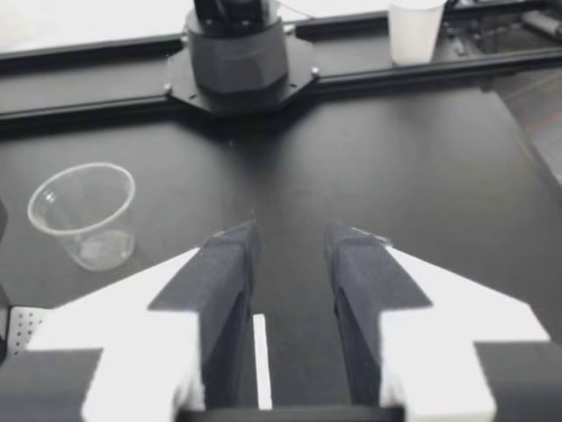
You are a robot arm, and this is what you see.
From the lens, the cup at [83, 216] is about 0.553 m away.
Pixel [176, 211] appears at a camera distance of 0.568 m.
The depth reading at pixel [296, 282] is 0.497 m.
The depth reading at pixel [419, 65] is 0.729 m.
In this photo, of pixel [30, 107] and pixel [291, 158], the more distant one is pixel [30, 107].
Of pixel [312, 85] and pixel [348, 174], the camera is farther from pixel [312, 85].
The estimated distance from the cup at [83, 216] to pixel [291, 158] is 0.224 m.
